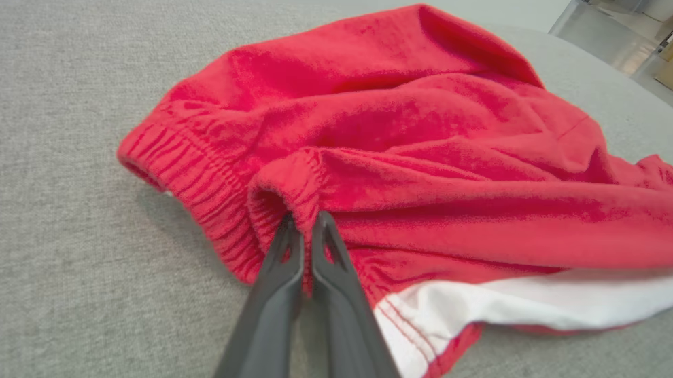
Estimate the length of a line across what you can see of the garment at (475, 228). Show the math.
Physical size ≈ 20.5 cm
Edge pixels: (215, 61), (624, 324)
Size in the image = sqrt((624 - 215)^2 + (324 - 61)^2) = 486 px
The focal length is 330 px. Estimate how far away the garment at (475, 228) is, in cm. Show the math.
Depth = focal length * physical size / size in the image = 330 * 20.5 / 486 = 13.9 cm
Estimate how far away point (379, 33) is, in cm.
17.1
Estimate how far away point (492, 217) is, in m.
0.124
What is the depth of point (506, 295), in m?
0.117
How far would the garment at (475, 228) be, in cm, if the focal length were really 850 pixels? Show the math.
Depth = focal length * physical size / size in the image = 850 * 20.5 / 486 = 35.9 cm
